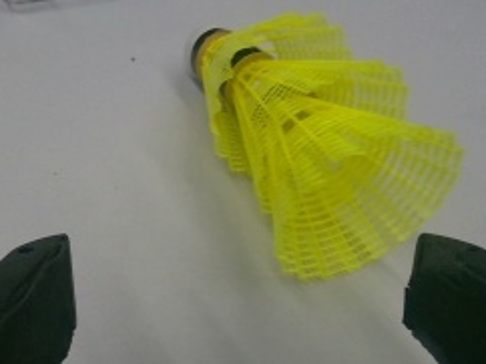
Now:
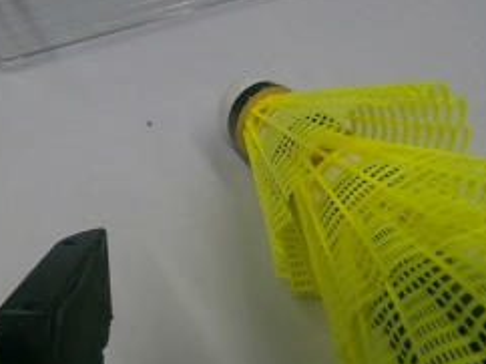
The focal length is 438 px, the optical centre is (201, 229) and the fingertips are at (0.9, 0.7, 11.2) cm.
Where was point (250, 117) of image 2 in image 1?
[205, 54]
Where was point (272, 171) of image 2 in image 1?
[218, 88]
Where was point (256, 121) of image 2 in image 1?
[208, 56]
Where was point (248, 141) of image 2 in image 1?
[203, 72]
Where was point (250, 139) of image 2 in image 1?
[204, 70]
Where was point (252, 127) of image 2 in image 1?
[206, 61]
